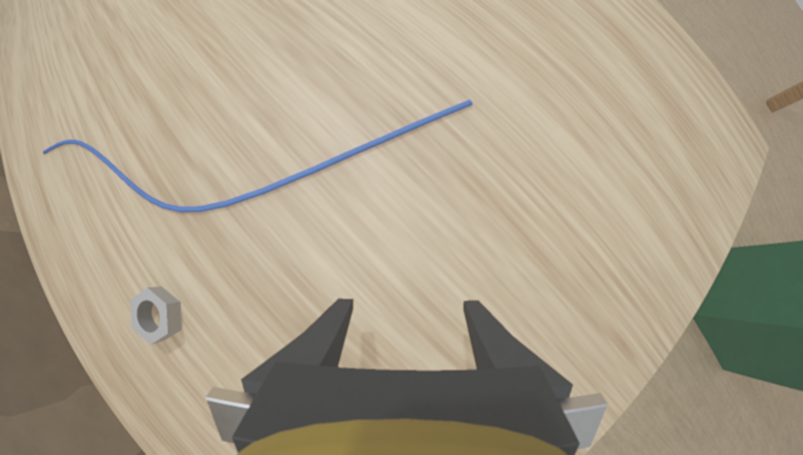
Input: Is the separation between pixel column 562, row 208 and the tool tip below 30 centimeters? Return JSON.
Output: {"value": true}
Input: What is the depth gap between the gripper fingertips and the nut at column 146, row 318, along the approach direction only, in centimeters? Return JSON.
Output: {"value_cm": 1.8}
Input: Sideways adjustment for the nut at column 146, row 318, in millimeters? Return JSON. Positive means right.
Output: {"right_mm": -173}
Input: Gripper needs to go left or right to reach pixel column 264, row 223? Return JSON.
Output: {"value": "left"}
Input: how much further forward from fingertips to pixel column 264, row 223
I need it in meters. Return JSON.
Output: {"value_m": 0.049}
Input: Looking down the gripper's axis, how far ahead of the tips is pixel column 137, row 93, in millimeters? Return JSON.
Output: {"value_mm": 79}
